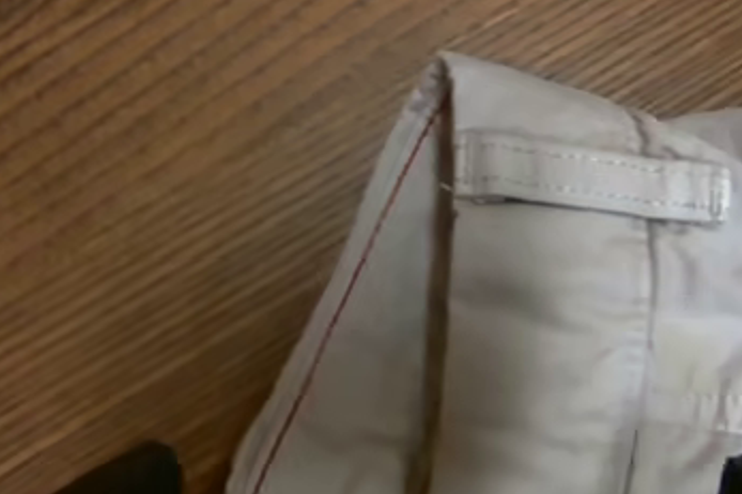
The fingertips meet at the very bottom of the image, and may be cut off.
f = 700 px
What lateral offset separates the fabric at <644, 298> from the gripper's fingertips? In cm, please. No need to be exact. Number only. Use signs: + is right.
4
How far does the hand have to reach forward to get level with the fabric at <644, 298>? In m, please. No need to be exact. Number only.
0.05
